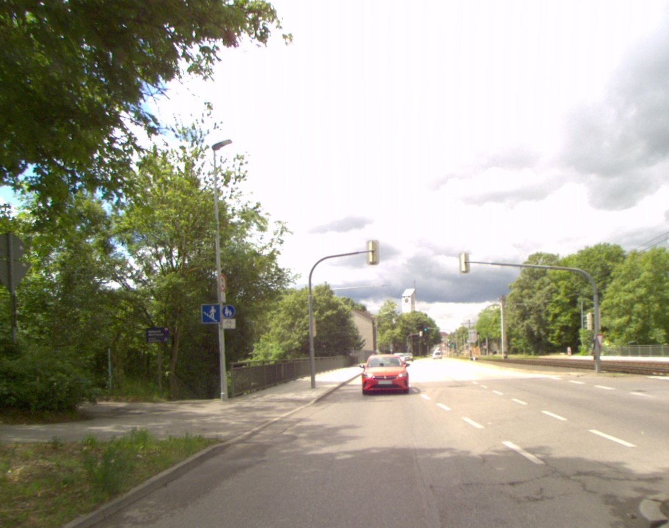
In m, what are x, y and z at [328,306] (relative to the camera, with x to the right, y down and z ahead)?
(-0.46, 4.55, 50.54)

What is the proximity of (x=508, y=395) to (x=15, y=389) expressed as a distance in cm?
1630

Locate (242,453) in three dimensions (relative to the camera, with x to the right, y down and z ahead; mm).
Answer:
(-1578, 3280, 8126)

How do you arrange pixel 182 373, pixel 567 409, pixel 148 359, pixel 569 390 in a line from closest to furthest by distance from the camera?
pixel 567 409
pixel 182 373
pixel 569 390
pixel 148 359

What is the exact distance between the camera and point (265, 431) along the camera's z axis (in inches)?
404

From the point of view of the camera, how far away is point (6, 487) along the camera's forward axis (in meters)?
5.02

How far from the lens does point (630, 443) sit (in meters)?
8.12

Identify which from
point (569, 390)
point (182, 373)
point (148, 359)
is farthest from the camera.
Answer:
point (148, 359)

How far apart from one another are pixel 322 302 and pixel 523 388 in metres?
31.0

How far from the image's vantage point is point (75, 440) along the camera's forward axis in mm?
8982

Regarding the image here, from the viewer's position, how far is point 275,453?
802 centimetres

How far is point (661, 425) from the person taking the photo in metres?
9.85

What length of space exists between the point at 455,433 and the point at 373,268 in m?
11.0

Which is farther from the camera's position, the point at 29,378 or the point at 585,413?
the point at 585,413

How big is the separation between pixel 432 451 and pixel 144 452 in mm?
4894

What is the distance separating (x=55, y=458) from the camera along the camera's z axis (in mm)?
6563

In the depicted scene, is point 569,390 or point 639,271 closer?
point 569,390

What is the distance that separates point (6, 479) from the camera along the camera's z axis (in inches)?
210

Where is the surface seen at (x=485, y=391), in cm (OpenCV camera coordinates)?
(689, 573, 2080)

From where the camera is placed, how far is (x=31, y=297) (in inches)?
620

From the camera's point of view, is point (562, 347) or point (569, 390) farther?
point (562, 347)

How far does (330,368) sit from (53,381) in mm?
28218

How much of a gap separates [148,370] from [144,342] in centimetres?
117
